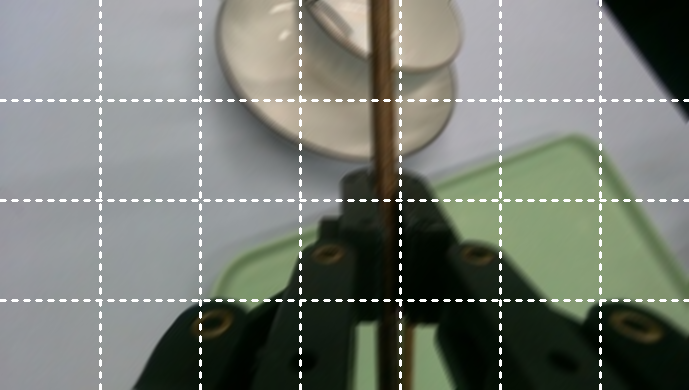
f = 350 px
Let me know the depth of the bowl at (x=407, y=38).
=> 26.8 cm.
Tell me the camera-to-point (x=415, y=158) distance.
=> 28.1 cm.
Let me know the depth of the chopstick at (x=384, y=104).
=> 9.6 cm.
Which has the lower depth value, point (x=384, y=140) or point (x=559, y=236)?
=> Point (x=384, y=140).
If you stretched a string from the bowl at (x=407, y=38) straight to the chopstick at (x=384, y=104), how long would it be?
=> 20.0 cm.
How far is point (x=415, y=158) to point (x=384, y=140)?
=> 19.0 cm.
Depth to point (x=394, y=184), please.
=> 9.7 cm.
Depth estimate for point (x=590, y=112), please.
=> 38.4 cm.
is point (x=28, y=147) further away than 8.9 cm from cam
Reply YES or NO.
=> YES.
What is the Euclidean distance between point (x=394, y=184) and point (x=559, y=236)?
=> 26.5 cm.
